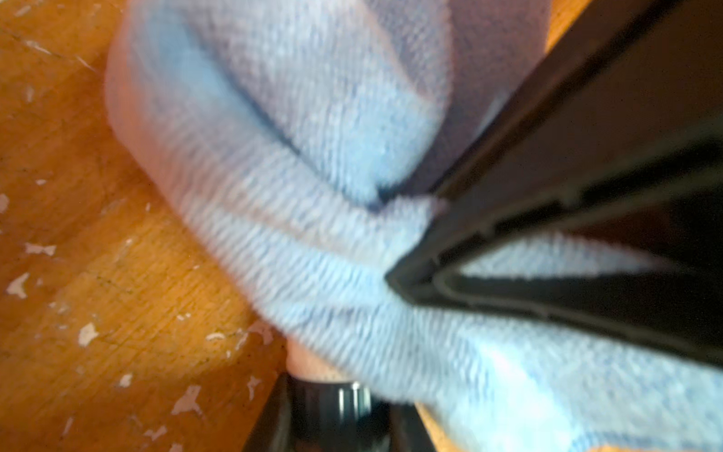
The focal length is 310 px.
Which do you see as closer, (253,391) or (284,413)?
(284,413)

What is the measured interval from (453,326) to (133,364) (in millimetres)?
92

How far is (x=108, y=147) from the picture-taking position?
0.091m

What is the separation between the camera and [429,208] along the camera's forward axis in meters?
0.068

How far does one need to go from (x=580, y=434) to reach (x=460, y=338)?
42mm

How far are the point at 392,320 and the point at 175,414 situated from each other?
7.1cm

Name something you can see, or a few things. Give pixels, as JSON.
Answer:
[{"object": "cloth", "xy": [276, 150]}]

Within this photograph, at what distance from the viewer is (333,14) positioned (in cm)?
6.3

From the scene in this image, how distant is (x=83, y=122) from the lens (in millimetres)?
89

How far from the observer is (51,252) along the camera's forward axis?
0.083m

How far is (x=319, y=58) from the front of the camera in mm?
61

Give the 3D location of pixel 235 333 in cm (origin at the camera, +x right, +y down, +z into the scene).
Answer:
(-4.1, 3.2, 9.6)

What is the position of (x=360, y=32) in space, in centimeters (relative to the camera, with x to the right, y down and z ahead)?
(0.0, -3.9, 6.5)

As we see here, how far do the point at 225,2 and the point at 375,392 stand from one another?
8.8 centimetres

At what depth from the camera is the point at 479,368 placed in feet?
0.263

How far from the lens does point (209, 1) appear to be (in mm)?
58
